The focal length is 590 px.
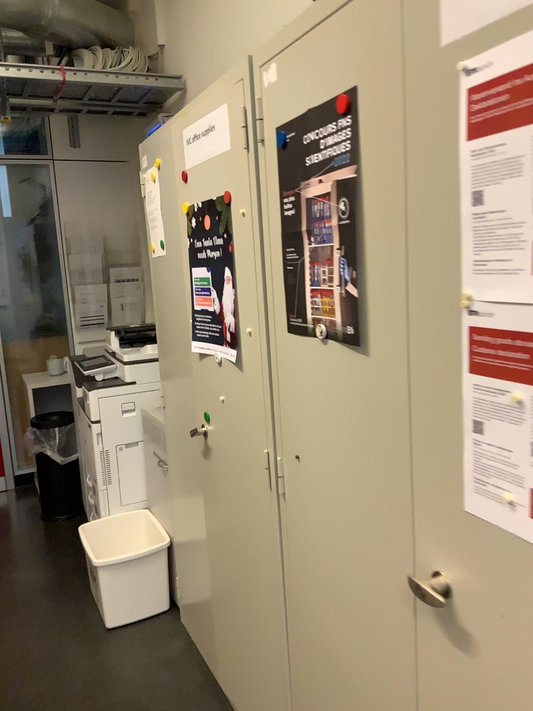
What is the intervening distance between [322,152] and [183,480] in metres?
1.34

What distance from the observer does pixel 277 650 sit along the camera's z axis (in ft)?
5.00

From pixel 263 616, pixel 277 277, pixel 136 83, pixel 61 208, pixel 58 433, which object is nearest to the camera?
pixel 277 277

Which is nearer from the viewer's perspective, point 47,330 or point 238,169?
point 238,169

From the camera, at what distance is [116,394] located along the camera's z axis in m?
2.71

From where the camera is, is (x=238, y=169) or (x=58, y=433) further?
(x=58, y=433)

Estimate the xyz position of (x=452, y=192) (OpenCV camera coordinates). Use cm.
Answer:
(24, -20, 77)

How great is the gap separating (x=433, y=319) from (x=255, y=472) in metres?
0.80

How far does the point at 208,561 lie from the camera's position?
1.94 m

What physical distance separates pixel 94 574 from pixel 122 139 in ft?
9.80

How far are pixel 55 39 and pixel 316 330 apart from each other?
9.20 feet

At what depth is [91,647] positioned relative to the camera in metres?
2.28

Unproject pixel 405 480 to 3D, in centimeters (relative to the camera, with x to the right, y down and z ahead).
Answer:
(22, 21, 94)

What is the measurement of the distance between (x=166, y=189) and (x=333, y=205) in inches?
40.5

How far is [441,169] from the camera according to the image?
792mm

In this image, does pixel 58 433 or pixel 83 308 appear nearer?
pixel 58 433

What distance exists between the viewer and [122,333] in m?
2.88

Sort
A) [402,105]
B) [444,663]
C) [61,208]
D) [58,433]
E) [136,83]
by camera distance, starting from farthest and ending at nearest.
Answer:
[61,208]
[58,433]
[136,83]
[444,663]
[402,105]

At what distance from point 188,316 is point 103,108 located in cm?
216

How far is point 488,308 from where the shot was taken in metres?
0.74

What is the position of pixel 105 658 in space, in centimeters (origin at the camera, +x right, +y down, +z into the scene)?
(-60, 116, 221)

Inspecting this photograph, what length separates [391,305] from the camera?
3.04 ft

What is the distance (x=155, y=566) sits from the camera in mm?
2426
